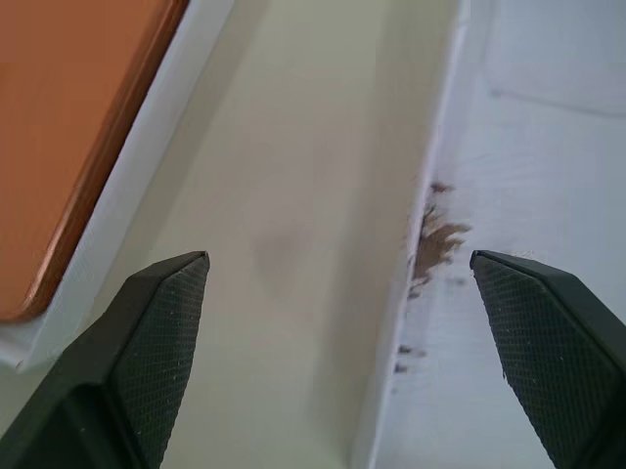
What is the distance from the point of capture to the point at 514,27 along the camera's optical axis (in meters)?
0.134

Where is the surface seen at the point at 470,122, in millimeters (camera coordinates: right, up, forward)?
(57, 39, 134)

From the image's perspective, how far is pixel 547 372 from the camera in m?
0.072

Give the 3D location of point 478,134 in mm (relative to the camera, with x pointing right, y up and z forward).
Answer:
(60, 35, 134)

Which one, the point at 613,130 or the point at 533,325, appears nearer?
the point at 533,325

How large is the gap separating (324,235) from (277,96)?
0.184 feet

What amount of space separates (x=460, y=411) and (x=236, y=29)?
0.161 meters

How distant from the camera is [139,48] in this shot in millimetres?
118

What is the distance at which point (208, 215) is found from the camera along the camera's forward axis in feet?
0.469

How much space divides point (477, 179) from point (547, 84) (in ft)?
0.137

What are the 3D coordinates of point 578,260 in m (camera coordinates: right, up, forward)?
(0.094, -0.009, 0.132)

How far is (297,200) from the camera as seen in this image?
14.2cm

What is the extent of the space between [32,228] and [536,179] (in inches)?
6.44

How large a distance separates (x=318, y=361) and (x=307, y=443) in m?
0.029

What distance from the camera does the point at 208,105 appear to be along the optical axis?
0.477 ft

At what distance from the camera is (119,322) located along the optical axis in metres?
0.064

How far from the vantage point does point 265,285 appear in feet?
0.459

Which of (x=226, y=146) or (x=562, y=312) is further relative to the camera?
(x=226, y=146)

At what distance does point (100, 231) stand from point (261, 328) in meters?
0.063

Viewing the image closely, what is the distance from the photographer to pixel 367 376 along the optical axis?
13.6 cm

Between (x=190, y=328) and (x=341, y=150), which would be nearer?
(x=190, y=328)
